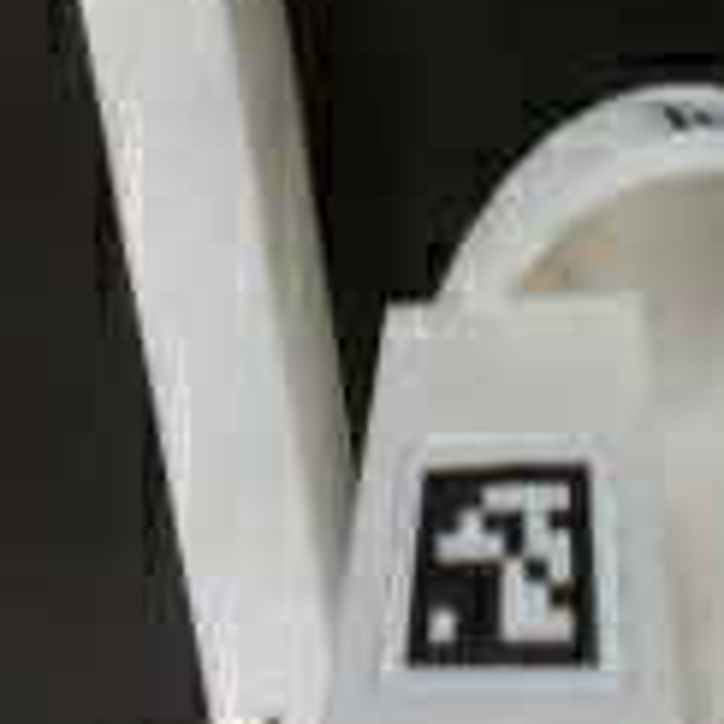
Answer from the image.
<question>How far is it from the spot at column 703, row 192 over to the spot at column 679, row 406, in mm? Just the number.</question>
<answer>23</answer>
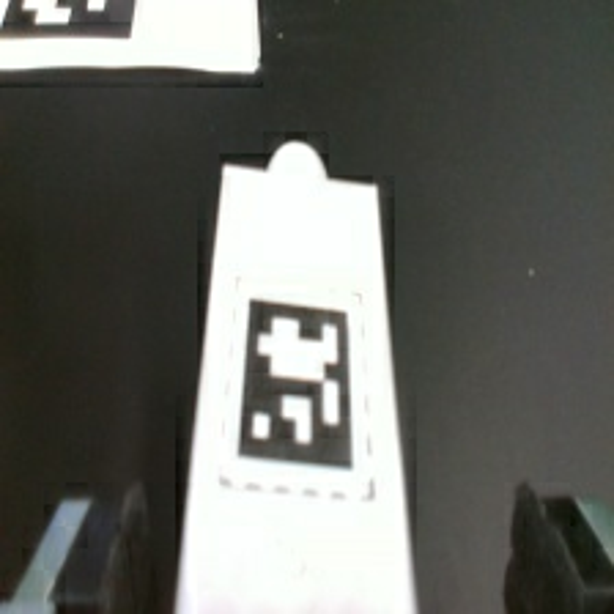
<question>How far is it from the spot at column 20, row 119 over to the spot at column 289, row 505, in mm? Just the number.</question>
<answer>137</answer>
